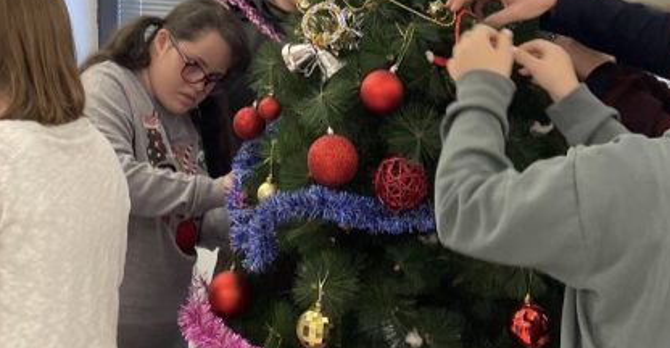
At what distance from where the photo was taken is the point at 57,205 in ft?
5.68

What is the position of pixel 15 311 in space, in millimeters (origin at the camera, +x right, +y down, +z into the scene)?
(-480, 207, 1711)

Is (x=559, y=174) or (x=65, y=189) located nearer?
(x=559, y=174)

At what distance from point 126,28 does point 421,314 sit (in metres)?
1.09

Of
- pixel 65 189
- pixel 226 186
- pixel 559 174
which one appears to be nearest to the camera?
pixel 559 174

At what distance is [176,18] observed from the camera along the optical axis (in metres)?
2.47

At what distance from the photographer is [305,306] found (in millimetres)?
1786

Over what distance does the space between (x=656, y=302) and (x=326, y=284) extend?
56 centimetres

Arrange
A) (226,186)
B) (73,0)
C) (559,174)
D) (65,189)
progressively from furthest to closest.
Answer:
(73,0), (226,186), (65,189), (559,174)

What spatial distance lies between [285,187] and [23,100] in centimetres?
42

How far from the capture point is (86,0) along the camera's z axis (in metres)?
5.05

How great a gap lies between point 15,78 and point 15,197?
0.20m

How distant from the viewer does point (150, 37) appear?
2467mm

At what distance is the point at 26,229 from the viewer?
1.70m

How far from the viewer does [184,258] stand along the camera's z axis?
240 centimetres

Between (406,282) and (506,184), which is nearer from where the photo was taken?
(506,184)

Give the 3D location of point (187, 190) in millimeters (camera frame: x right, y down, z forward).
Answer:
(-291, 33, 2266)

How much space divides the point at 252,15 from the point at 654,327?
1.72 metres

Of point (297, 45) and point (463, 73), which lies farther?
point (297, 45)

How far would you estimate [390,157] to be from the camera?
1747 mm

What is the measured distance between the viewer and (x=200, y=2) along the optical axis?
8.18 ft

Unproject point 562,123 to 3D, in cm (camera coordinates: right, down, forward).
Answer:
(30, -7, 154)

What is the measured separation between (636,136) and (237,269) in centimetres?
83
